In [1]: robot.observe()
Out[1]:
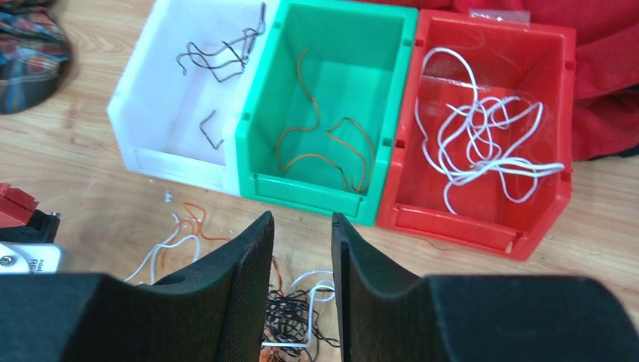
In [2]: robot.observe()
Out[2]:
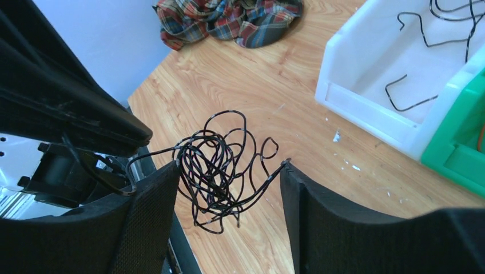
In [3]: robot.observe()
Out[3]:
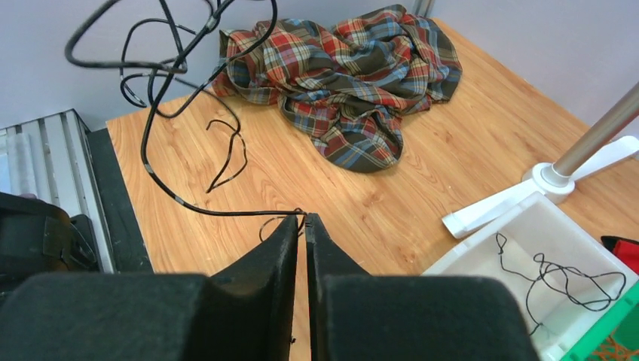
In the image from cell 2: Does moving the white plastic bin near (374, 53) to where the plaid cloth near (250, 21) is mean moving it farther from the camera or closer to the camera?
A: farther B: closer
A: farther

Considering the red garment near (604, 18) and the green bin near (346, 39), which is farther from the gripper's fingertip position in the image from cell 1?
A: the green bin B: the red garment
B: the red garment

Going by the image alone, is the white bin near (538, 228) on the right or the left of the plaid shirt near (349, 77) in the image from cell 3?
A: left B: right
B: right

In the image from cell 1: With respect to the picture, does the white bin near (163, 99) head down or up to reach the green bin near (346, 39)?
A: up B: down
A: up

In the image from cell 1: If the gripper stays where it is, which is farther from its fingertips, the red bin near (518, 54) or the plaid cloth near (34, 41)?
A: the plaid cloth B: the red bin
A: the plaid cloth

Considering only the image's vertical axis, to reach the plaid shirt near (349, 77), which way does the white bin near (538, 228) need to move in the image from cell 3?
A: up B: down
A: up

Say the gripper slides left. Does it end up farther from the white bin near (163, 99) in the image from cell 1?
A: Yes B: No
B: No

